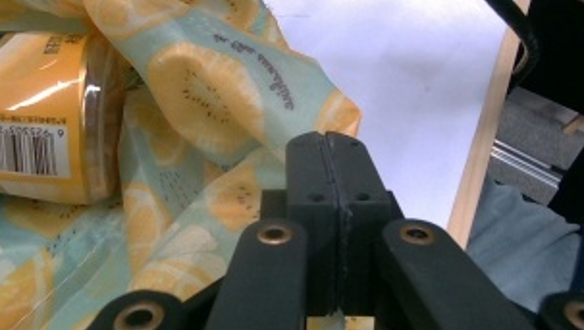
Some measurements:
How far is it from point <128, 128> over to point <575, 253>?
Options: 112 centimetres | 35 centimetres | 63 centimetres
35 centimetres
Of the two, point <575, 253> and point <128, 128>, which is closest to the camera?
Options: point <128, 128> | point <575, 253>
point <128, 128>
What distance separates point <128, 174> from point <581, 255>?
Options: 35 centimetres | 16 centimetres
35 centimetres
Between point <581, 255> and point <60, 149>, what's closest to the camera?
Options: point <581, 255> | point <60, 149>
point <60, 149>
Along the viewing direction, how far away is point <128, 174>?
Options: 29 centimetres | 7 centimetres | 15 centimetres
15 centimetres
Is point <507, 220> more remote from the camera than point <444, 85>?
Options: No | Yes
Yes
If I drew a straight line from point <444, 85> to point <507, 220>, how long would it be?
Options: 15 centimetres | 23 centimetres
15 centimetres
